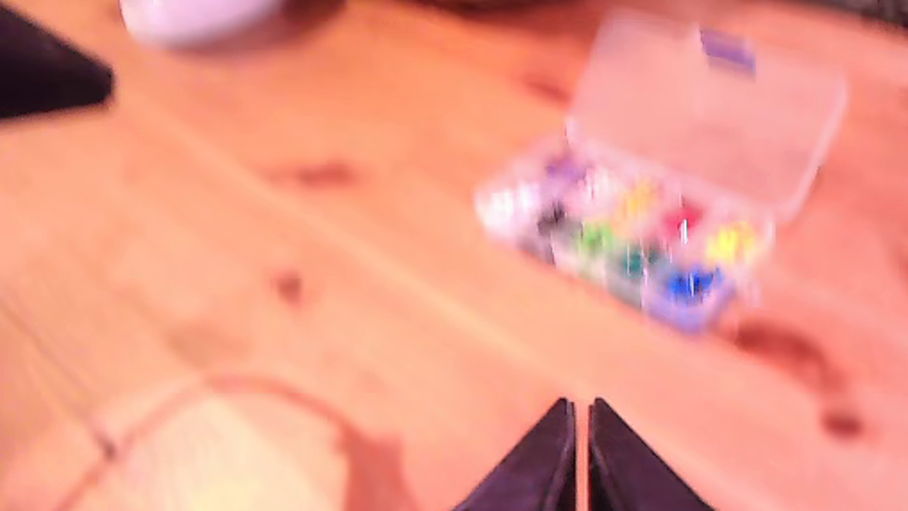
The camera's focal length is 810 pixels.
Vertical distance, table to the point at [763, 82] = 3.8 cm.
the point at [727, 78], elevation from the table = 3.4 cm.
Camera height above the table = 24.5 cm.
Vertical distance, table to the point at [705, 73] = 3.5 cm.
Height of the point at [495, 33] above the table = 0.0 cm.
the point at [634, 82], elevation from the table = 2.5 cm.
